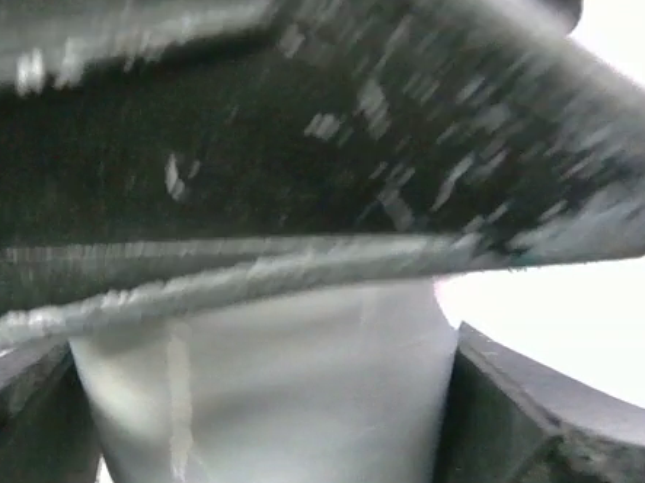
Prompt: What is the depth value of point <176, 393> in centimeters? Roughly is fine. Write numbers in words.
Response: eight centimetres

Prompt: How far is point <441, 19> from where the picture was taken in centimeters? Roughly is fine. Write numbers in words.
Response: five centimetres

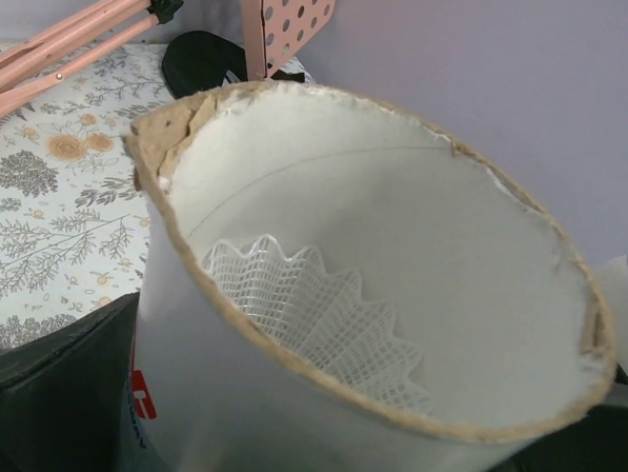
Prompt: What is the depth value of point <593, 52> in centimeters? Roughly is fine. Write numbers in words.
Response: sixty-one centimetres

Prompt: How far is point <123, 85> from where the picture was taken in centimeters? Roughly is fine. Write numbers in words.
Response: sixty-one centimetres

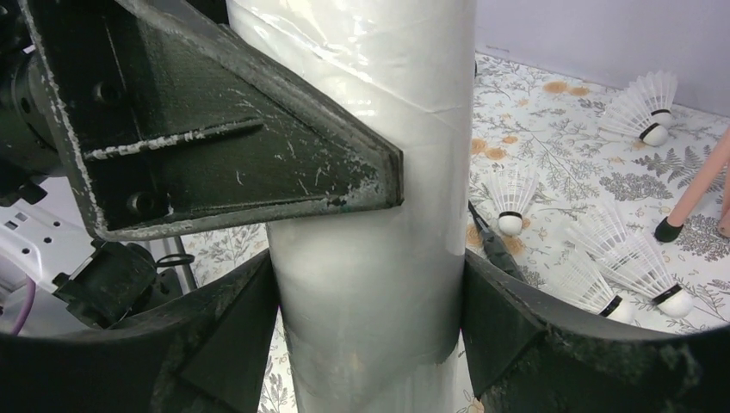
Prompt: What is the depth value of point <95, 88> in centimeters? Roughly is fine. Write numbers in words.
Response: nine centimetres

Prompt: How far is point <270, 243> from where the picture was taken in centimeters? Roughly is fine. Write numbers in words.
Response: twelve centimetres

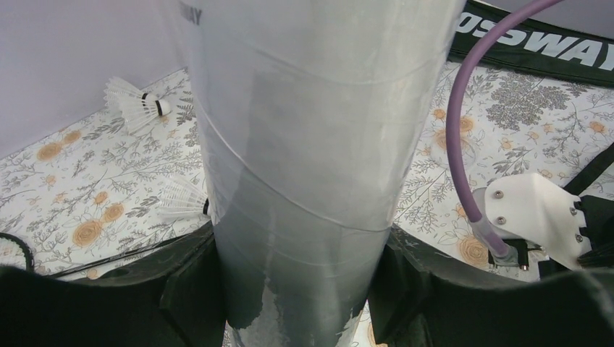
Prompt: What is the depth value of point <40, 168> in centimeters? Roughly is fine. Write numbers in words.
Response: fifty centimetres

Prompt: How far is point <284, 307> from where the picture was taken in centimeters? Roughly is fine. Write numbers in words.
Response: nine centimetres

